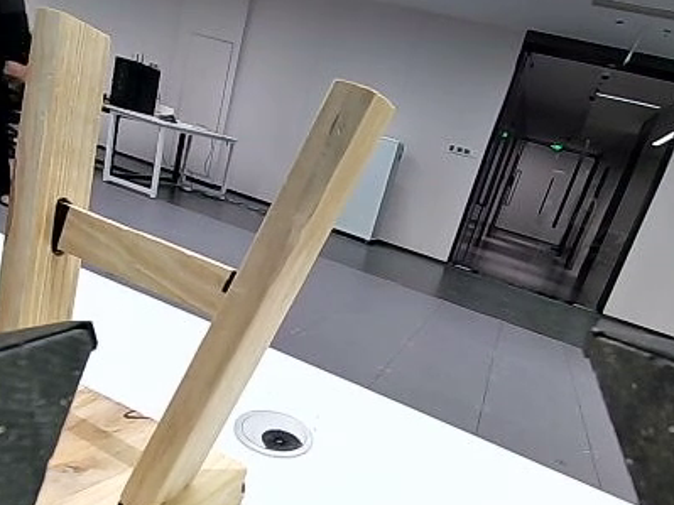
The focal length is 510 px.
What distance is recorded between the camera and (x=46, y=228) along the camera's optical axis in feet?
0.890

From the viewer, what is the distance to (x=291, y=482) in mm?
318

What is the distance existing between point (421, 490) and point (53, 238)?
280mm

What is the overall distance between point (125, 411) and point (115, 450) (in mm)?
41

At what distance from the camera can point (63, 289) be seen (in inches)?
11.11

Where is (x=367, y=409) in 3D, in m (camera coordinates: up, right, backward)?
(-0.139, 0.027, -0.440)

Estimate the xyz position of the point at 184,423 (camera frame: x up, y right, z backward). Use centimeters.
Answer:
(-7.7, -6.9, -22.6)

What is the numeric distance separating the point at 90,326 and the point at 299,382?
0.379m

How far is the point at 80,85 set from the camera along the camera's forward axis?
281mm

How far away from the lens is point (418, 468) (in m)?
0.371

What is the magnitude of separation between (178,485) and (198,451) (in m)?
0.020

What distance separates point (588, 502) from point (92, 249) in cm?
40.5

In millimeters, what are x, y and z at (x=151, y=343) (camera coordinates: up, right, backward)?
(-82, -166, -454)

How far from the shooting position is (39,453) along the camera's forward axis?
0.244 feet

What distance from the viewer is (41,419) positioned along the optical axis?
7.5 centimetres

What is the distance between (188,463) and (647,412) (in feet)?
0.721

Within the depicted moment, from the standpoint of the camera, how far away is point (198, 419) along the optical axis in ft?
0.744

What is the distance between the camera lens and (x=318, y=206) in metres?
0.214
